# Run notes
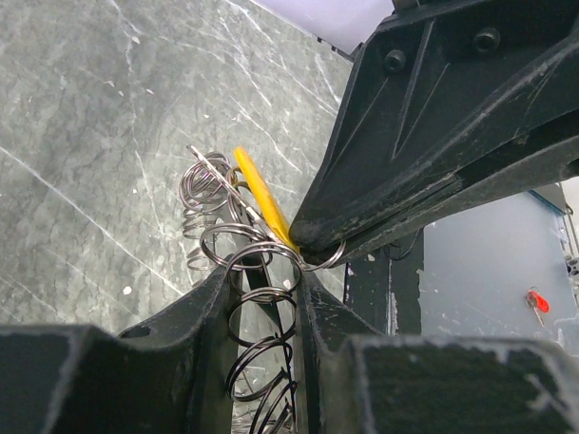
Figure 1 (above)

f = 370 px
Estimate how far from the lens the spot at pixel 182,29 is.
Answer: Approximately 478 mm.
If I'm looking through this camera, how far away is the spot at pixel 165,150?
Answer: Approximately 394 mm.
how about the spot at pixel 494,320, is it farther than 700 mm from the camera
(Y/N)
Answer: N.
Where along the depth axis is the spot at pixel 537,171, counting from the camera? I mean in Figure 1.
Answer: Approximately 101 mm.
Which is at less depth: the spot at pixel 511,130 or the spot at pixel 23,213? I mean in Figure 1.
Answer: The spot at pixel 511,130.
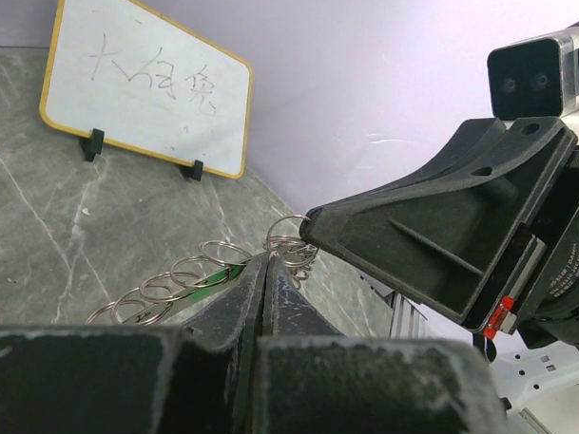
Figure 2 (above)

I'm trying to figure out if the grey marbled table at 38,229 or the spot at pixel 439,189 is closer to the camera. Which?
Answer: The spot at pixel 439,189.
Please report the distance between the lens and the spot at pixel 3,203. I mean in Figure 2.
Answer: Approximately 362 mm.
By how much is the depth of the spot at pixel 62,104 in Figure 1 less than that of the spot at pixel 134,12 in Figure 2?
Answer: 152 mm.
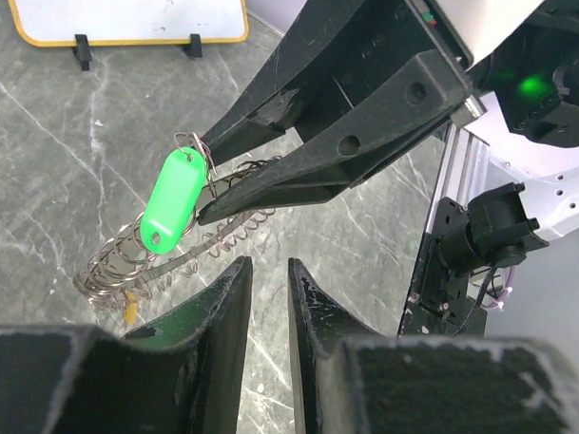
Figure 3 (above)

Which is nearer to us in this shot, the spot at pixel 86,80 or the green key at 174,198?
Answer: The green key at 174,198.
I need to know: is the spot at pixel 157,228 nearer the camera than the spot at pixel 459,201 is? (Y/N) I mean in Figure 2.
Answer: N.
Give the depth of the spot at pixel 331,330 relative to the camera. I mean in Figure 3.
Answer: Approximately 77 mm.
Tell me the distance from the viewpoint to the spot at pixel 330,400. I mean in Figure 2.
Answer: Approximately 31 mm.
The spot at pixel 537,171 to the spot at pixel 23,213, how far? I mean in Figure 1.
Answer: Approximately 354 mm.
